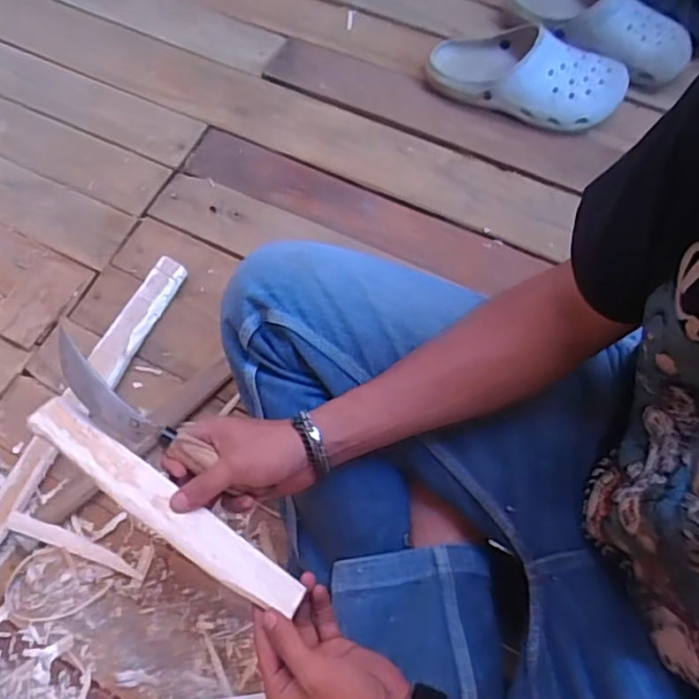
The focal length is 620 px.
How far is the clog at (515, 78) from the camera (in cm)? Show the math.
Edge pixels: (435, 46), (619, 105)
Real size ≈ 26.9 cm
Apparent size = √((619 − 435)² + (105 − 46)²) = 193 px
Depth = focal length × real size ÷ apparent size = 620 × 26.9 ÷ 193 = 86.4 cm
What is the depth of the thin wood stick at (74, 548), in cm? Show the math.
Edge pixels: (6, 521), (144, 575)
Real size ≈ 16.1 cm
Apparent size = √((144 − 6)² + (575 − 521)²) = 148 px
Depth = focal length × real size ÷ apparent size = 620 × 16.1 ÷ 148 = 67.4 cm
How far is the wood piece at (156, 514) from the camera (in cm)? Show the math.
Edge pixels: (39, 410), (295, 612)
Real size ≈ 25.5 cm
Apparent size = √((295 − 39)² + (612 − 410)²) = 326 px
Depth = focal length × real size ÷ apparent size = 620 × 25.5 ÷ 326 = 48.5 cm
